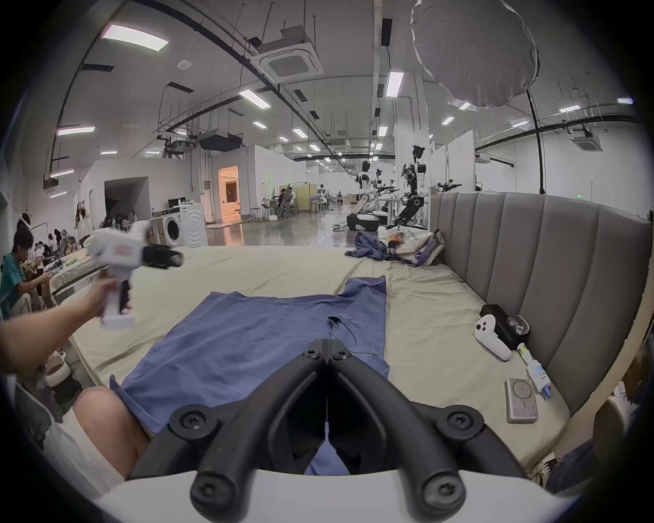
Prompt: Tell me: pixel (379, 101) or pixel (467, 173), which is nearer the camera?
Response: Pixel (467, 173).

Prompt: For the log: distance between pixel (437, 159) and pixel (467, 173) in m?
Response: 1.30 metres.

Prompt: Camera-wise, pixel (411, 397) or pixel (344, 157), which is closer?
Response: Pixel (411, 397).

Prompt: In this picture, how far from the camera is pixel (437, 159) in m?
Response: 3.03 metres.

